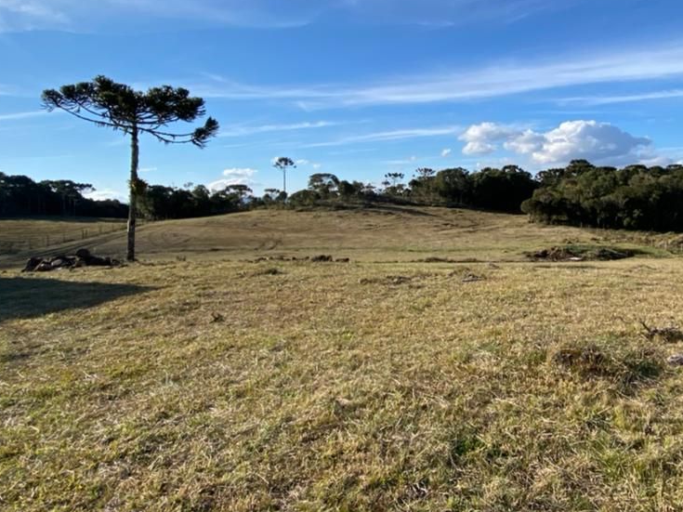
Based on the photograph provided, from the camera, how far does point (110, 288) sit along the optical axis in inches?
563

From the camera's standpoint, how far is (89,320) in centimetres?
1031

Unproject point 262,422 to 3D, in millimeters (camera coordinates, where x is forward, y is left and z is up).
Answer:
(4677, 624, -1408)

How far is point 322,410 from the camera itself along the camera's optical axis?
4781 millimetres

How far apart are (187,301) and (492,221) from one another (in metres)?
46.6

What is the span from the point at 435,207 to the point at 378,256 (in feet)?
136

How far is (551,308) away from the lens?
337 inches

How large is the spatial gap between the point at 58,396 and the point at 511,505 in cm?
478

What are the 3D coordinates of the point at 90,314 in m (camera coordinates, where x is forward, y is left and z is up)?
(10.88, 4.70, -1.08)

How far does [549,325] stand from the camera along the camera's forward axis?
7233 mm

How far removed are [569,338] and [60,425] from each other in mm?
5513

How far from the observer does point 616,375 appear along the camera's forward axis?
16.1 ft

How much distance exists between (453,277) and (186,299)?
22.3 ft

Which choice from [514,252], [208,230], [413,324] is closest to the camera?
[413,324]

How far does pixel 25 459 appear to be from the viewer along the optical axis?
4415 mm

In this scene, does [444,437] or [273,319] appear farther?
[273,319]

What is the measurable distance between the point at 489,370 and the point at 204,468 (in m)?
2.97

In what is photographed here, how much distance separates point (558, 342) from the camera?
619 centimetres

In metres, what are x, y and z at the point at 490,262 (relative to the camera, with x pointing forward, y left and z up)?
(21.92, -6.66, -0.28)

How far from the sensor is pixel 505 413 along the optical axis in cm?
437

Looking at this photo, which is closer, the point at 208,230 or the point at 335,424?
the point at 335,424

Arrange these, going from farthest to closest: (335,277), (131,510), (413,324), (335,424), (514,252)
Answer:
(514,252) > (335,277) > (413,324) > (335,424) > (131,510)

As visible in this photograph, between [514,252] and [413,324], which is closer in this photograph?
[413,324]
